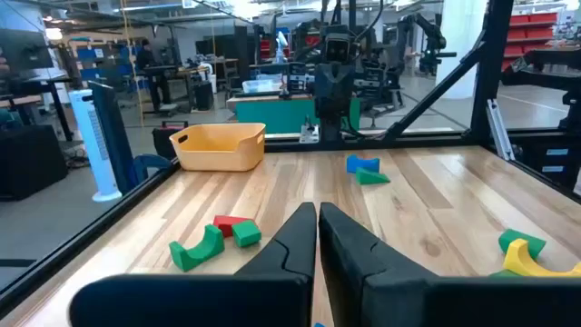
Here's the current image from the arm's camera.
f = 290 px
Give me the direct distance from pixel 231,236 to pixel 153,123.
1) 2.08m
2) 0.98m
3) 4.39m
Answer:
3) 4.39m
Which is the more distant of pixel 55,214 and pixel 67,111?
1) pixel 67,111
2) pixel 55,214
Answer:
1) pixel 67,111
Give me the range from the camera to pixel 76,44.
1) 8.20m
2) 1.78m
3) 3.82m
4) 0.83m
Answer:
3) 3.82m
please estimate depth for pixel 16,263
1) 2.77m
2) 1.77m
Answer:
2) 1.77m
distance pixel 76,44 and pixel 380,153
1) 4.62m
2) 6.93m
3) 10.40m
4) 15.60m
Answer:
1) 4.62m
